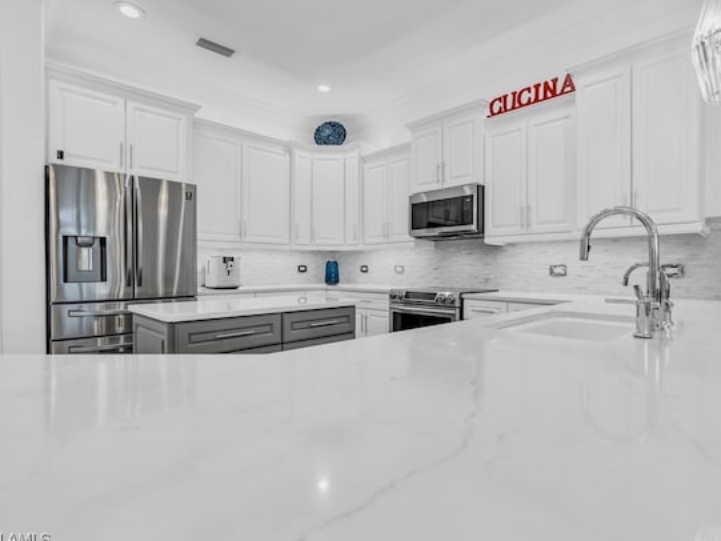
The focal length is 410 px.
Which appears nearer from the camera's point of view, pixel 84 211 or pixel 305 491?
pixel 305 491

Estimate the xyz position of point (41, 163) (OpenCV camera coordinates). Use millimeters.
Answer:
(-1978, -669, 2701)

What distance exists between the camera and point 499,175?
3.39 m

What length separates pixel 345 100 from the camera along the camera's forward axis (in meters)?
4.61

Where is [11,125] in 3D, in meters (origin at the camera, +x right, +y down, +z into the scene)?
(-2.07, -0.86, 2.59)

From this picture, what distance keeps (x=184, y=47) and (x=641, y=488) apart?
420 cm

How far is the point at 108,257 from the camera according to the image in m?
3.00

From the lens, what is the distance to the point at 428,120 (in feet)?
12.5

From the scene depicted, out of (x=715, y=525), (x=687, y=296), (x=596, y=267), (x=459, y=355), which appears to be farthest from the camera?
(x=596, y=267)

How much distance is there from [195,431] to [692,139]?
302cm

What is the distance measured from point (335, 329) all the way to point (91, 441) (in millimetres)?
2190

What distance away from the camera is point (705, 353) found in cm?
83

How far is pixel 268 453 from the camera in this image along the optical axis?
40cm

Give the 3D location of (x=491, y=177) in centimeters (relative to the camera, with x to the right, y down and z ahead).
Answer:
(112, -79, 344)

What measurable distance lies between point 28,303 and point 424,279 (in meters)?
3.21

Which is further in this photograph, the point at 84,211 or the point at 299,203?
the point at 299,203

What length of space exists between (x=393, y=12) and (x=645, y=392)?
314cm

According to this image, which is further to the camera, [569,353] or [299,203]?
[299,203]

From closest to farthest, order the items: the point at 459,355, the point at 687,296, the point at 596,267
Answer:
the point at 459,355 → the point at 687,296 → the point at 596,267

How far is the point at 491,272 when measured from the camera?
148 inches

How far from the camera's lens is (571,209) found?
2.97 metres

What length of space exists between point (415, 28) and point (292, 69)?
4.22 ft

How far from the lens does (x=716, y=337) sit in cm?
103
